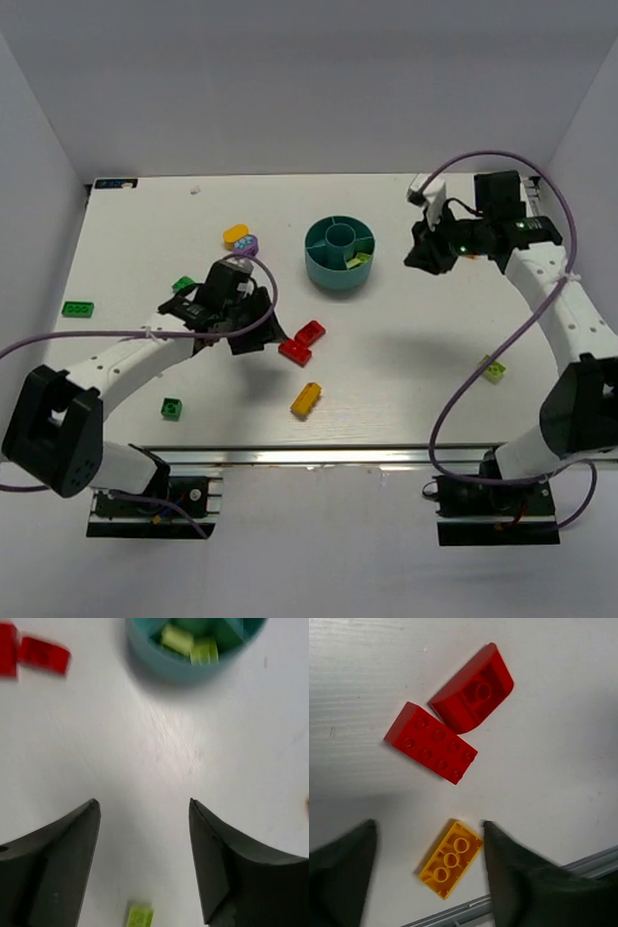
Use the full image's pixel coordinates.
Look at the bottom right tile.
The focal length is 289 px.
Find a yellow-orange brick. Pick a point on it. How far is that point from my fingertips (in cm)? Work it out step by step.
Where the fingertips would meet: pixel (429, 826), depth ≈ 14.9 cm
Yellow-orange brick: pixel (450, 859), depth ≈ 25.9 cm
Ahead = object depth - fingertip depth = 25.9 - 14.9 = 11.0 cm
Right of the fingertips ≈ 1.5 cm
Down from the fingertips ≈ 4.2 cm
Distance = √(ahead² + right² + down²) = √(11.0² + 1.5² + 4.2²) = 11.9 cm
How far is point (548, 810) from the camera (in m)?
0.33
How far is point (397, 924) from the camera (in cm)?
28.9
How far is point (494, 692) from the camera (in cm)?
20.6
